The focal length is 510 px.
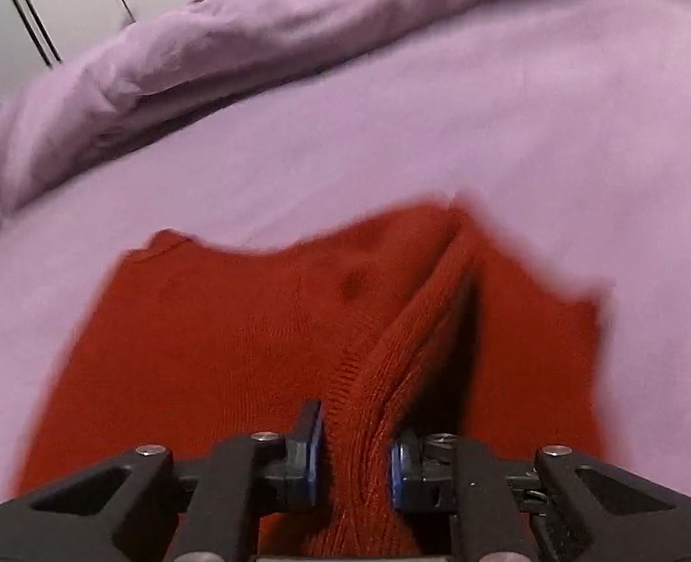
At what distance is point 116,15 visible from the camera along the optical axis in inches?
71.94

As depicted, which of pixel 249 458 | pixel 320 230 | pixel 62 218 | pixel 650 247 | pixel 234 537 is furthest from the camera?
pixel 62 218

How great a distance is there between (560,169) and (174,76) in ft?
1.897

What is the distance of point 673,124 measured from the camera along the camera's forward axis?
0.295m

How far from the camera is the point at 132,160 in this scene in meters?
0.691

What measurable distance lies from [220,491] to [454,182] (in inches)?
11.77

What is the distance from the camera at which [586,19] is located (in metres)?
0.489

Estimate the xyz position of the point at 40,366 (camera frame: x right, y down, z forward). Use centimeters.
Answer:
(-25.3, 6.9, 37.3)

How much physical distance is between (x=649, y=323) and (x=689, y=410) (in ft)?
0.160

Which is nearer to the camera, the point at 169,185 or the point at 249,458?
the point at 249,458

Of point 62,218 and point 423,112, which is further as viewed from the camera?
point 62,218

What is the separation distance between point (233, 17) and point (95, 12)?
5.511 feet

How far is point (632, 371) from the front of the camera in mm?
192

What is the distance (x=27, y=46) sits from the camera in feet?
6.134

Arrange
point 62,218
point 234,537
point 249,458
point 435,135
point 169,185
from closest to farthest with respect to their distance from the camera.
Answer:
1. point 234,537
2. point 249,458
3. point 435,135
4. point 169,185
5. point 62,218

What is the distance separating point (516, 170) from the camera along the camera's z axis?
12.77 inches

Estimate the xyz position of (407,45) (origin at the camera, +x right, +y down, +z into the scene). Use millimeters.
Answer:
(78, -300, 612)

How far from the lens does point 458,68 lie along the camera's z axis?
491 mm

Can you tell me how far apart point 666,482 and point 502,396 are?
79mm

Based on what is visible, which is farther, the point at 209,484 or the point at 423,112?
the point at 423,112

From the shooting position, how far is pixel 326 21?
63.0 cm

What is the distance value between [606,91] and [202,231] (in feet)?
1.154

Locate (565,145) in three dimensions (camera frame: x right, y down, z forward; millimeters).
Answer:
(150, -93, 323)
